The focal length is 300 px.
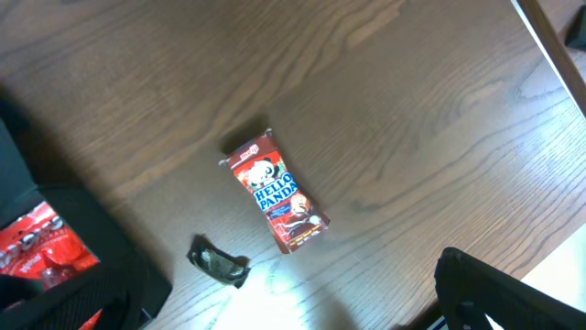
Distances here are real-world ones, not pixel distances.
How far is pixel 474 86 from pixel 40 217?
1.969 ft

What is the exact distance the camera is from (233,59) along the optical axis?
0.403 m

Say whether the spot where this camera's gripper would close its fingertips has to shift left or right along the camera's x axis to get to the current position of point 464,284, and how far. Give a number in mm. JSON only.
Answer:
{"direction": "right", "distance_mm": 48}

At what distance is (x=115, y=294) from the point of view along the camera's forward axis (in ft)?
0.260

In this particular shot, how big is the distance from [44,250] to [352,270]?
14.72 inches

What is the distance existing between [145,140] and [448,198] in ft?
1.442

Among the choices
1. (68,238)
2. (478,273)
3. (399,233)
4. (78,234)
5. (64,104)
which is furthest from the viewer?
(399,233)

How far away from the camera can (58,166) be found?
0.369 meters

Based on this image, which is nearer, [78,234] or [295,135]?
[78,234]

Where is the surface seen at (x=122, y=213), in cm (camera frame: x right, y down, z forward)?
(-21.6, 6.4, 38.0)

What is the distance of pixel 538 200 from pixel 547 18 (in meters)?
0.293

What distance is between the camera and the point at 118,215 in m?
0.379

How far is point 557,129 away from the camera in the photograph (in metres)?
0.477

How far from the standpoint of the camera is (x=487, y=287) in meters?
0.073

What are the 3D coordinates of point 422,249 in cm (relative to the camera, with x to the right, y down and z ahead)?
(19.7, 12.8, 44.0)

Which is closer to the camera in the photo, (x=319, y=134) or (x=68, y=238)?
(x=68, y=238)

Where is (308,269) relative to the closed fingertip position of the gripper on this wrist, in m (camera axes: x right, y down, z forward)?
(0.025, 0.114, 0.320)

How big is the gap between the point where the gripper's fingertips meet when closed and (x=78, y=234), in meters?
0.298

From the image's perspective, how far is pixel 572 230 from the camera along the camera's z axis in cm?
47.8

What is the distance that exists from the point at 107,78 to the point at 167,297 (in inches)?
11.27

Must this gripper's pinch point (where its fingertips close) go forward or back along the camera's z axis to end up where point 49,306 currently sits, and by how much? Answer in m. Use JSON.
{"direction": "back", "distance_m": 0.036}

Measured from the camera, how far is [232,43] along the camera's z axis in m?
0.403

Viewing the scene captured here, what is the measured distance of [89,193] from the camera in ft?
1.213

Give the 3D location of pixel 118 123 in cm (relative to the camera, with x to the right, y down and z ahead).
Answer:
(-22.1, -5.2, 38.0)

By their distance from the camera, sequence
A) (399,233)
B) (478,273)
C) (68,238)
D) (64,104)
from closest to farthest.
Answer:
(478,273)
(68,238)
(64,104)
(399,233)

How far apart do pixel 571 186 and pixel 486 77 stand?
23.0 cm

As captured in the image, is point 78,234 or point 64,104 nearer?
point 78,234
